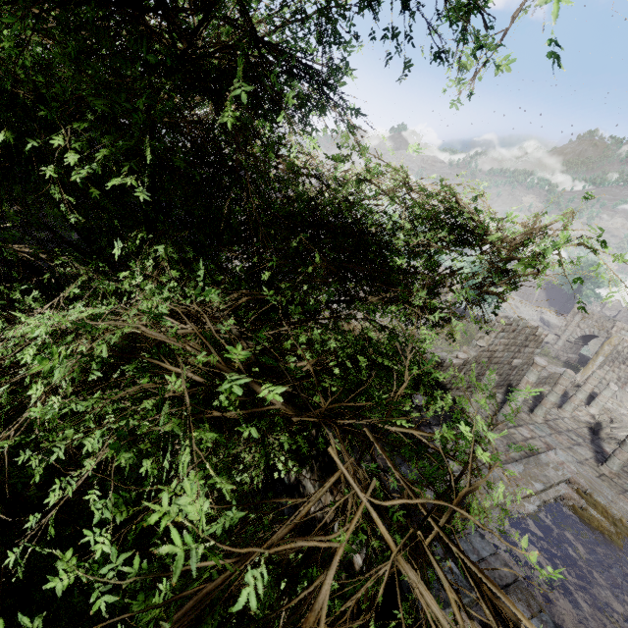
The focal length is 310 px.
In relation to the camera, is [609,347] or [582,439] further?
[609,347]

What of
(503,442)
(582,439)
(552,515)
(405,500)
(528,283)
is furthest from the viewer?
(528,283)

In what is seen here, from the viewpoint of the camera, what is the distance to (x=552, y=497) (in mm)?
12922

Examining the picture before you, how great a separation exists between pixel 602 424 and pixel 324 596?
2560 centimetres

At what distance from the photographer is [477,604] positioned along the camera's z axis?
807 centimetres

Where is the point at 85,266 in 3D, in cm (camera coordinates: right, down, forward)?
(-420, -88, 579)

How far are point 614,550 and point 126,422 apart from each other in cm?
1735

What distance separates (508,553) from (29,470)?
42.7 feet

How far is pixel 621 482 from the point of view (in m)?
14.8

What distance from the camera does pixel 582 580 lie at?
32.7 feet

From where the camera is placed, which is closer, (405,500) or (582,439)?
(405,500)

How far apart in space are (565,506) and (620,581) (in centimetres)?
259

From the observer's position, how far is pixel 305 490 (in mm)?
5992

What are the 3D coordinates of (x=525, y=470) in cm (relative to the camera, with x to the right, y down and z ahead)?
(886, 656, 1316)

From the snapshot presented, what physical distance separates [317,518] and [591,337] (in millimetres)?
42321

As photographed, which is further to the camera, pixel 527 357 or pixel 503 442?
pixel 527 357

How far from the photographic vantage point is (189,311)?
2.96m

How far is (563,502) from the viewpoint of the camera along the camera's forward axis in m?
12.9

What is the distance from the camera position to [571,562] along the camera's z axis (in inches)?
412

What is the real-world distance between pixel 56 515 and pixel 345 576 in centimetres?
404

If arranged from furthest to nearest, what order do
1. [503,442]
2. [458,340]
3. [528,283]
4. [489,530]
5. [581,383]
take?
[528,283], [458,340], [581,383], [503,442], [489,530]

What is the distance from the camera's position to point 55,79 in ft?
8.77

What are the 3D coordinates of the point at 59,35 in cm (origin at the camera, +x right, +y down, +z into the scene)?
(-217, -237, 268)
